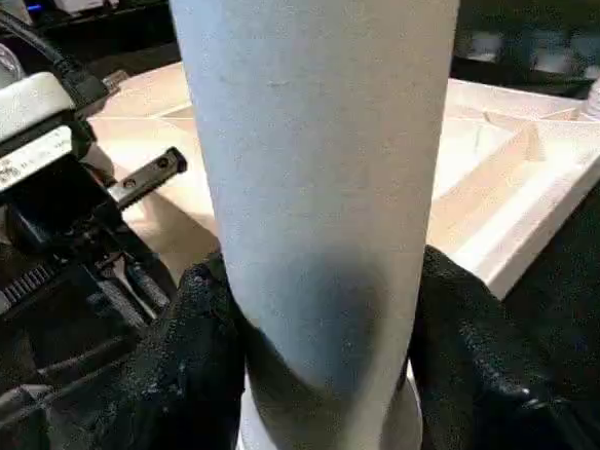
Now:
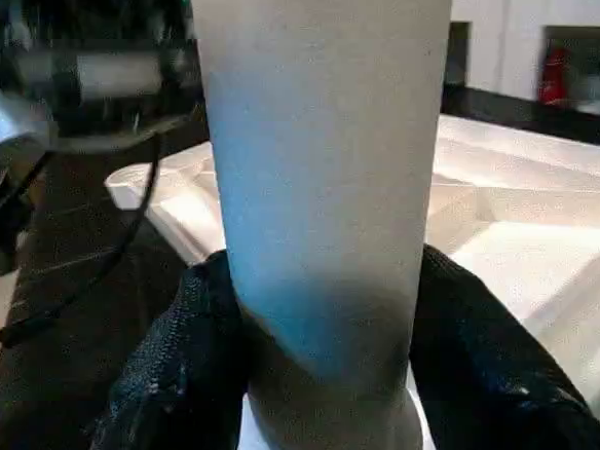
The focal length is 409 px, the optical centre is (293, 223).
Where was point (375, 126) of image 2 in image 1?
moved
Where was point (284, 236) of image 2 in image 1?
moved
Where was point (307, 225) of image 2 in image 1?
moved
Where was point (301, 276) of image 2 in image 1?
moved
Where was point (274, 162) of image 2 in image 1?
moved
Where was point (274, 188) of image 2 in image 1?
moved
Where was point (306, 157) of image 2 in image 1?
moved
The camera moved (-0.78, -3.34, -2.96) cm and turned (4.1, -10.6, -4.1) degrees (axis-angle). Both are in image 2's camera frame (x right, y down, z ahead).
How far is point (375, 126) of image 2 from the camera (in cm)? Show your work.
In image 1: it moved, so can't triangulate
Depth by eye ≈ 6.0 cm
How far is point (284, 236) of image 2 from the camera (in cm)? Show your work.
In image 1: it moved, so can't triangulate
Depth by eye ≈ 6.7 cm
